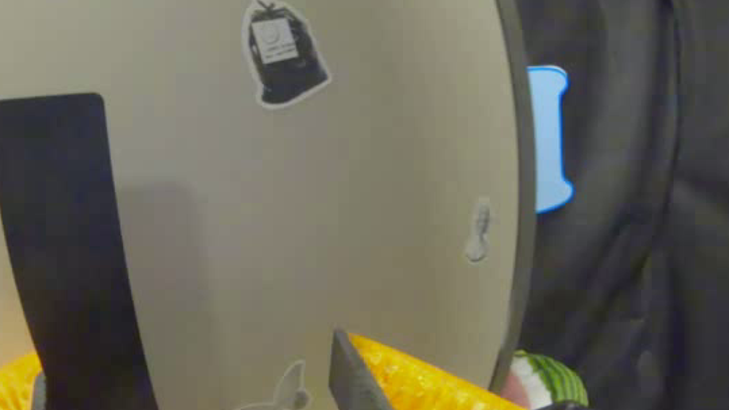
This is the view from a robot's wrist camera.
Prompt: Which one is deeper in the image, the surface at <584, 301> or the surface at <589, 64>? Tell me briefly.
Response: the surface at <584, 301>

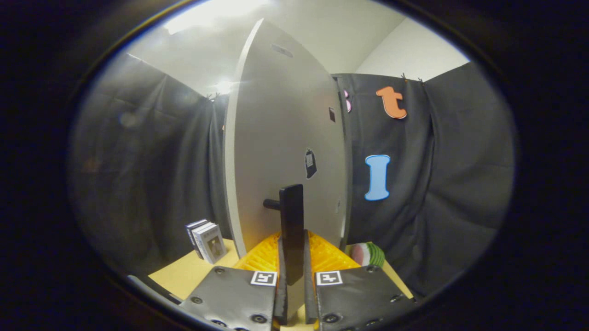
Prompt: Which one is deeper in the image, the surface at <204, 201> or the surface at <410, 132>? Tell me briefly.
Response: the surface at <204, 201>

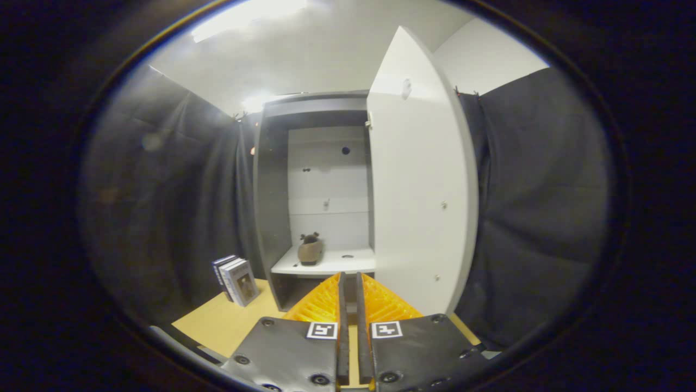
Prompt: Which one is deeper in the image, the surface at <240, 137> or the surface at <480, 121>? Tell me briefly.
Response: the surface at <240, 137>

